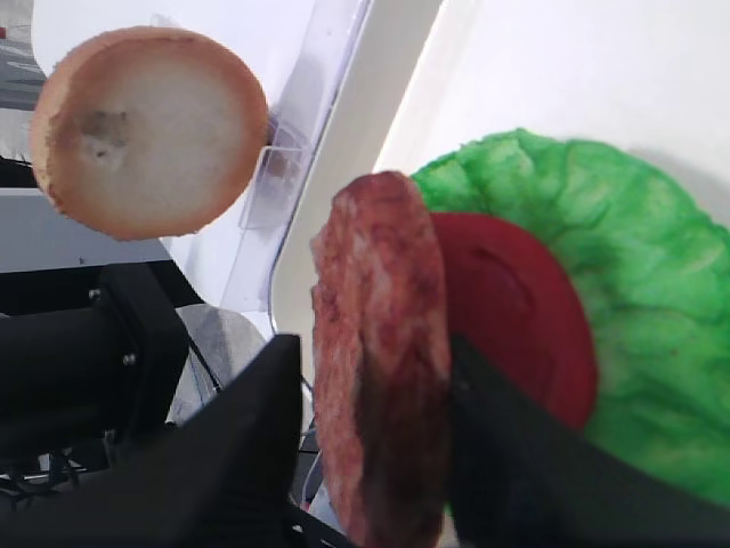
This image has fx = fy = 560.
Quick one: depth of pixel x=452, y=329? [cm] 15.5 cm
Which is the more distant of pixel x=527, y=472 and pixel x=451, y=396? pixel x=451, y=396
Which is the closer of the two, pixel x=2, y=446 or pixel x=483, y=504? pixel x=483, y=504
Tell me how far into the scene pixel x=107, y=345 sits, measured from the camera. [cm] 38.0 cm
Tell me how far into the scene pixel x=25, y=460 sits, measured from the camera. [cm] 37.7 cm
